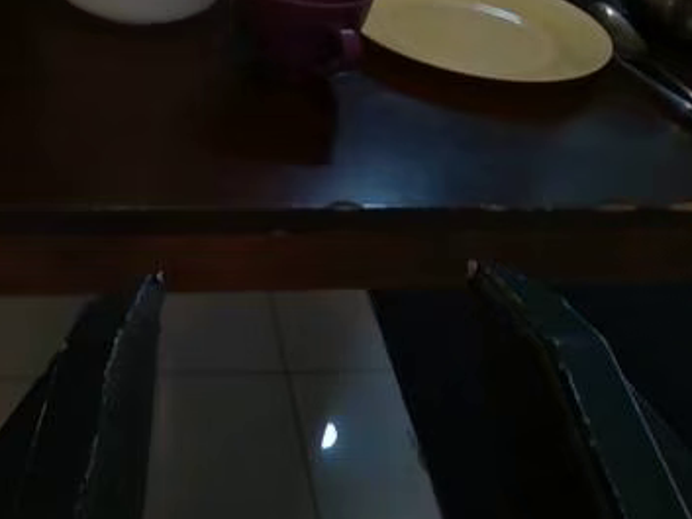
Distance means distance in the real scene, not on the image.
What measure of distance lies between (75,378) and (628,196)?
446 mm

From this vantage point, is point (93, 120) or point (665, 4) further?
point (665, 4)

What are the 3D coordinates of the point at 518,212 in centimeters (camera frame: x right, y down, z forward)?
(9.4, -2.7, 45.3)

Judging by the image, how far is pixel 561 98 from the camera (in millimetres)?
566

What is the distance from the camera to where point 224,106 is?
48.0 cm

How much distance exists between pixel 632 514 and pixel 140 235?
0.359 metres

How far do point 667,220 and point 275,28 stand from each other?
25.4cm

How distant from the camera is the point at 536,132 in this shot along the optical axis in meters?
0.524

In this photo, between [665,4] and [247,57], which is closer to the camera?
[247,57]

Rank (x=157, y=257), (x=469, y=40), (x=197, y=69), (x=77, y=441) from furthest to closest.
(x=469, y=40)
(x=197, y=69)
(x=157, y=257)
(x=77, y=441)

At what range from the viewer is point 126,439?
0.084 metres

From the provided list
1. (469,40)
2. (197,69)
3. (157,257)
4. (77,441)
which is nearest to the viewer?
(77,441)

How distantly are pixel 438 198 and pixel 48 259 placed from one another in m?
0.210

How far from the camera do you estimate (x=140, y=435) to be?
0.092 m

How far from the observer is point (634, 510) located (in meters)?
0.072

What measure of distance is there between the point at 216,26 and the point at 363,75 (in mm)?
116

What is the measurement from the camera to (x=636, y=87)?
0.596 meters

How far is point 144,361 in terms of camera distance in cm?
9.6

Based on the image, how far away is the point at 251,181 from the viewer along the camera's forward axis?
0.429 metres

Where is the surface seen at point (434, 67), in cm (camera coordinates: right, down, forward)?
(6.1, -13.5, 56.4)

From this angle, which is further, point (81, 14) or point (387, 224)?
point (81, 14)

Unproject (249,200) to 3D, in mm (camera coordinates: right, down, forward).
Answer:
(-50, -31, 416)
